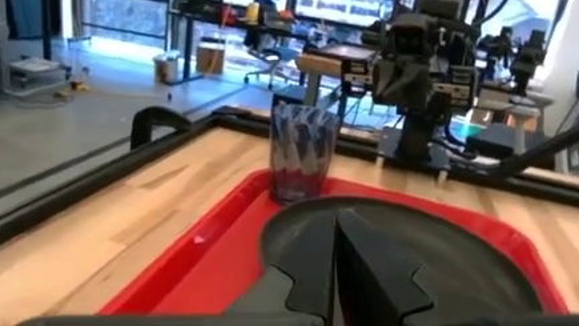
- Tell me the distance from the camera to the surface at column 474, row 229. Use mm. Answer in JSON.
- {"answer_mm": 538}
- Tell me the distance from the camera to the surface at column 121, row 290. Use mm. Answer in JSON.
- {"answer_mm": 326}
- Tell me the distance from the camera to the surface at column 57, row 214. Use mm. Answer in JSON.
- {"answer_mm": 451}
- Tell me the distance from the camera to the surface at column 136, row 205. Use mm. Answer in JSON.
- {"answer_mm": 493}
